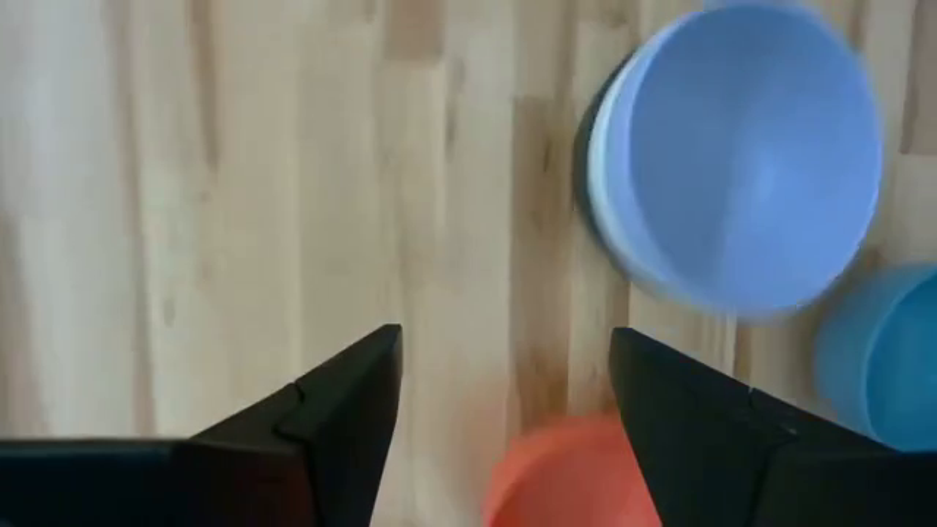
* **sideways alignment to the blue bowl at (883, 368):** right 310 millimeters
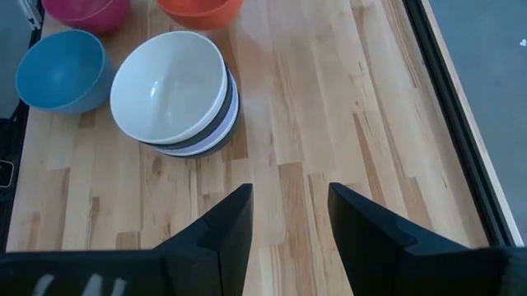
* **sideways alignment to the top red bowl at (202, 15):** left 107 millimeters
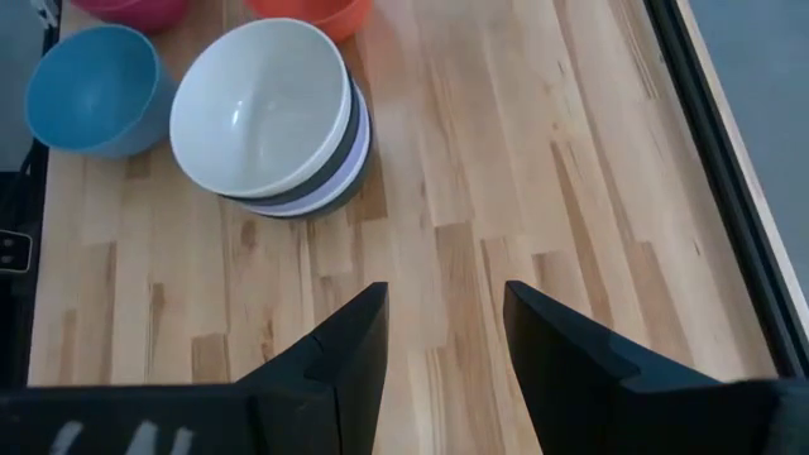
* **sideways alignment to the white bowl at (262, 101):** left 152 millimeters
